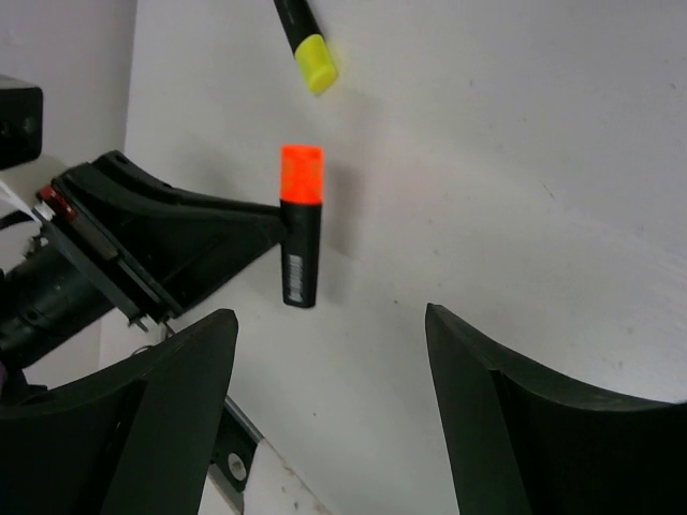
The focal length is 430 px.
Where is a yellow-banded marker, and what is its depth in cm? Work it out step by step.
Position in the image: (308, 47)
Endpoints: (292, 49), (321, 36)
Span in pixels = sqrt((321 - 292)^2 + (49 - 36)^2) = 32 px
True span: about 2.4 cm
Depth = focal length * true span / span in pixels = 430 * 2.4 / 32 = 32.2 cm
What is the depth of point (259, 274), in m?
0.398
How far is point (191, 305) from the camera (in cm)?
25.4
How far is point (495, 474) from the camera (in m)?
0.083
